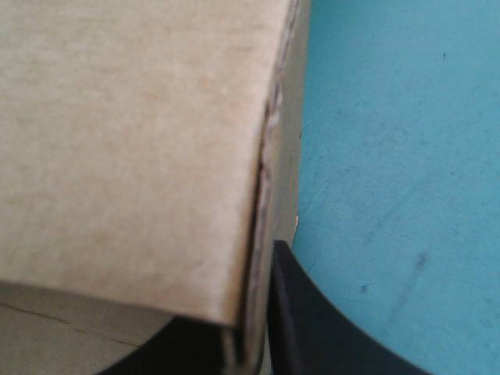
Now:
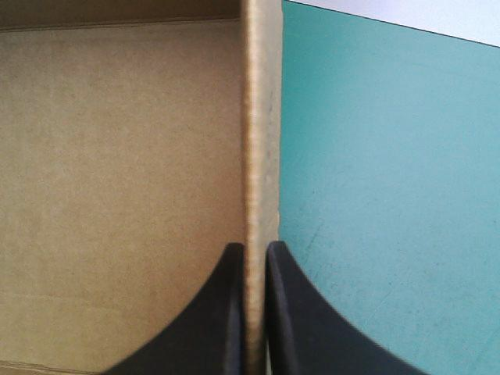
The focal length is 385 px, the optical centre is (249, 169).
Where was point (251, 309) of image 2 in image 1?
moved
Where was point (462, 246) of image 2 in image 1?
[389, 78]
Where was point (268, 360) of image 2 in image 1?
on the gripper
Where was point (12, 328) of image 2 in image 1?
out of view
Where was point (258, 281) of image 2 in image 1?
moved
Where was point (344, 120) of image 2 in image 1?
out of view
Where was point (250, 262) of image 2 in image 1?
moved
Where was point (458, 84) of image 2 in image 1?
out of view
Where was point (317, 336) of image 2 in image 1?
on the gripper
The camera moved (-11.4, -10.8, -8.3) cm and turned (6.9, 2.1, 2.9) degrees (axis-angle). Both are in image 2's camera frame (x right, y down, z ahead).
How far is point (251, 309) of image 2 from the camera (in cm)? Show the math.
Match in image 1: it moved, so can't triangulate
Depth ~ 9.5 cm
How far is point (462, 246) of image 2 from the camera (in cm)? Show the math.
Match in image 1: (389, 78)
Lens distortion: small
Without the rotation = (389, 78) rotated by (-6.9, -2.1, -2.9) degrees = (367, 120)
Parallax in y = 120 - 246 = -126 px
Pixels from centre = 120 - 169 = -49 px
Depth = (focal length * move down - pixels from centre * move ahead) / parallax = (385 * (-10.8) - (-49) * (-8.3)) / (-126) = (-4158 - 406.7) / (-126) = -4564.7 / (-126) = 36.2 cm
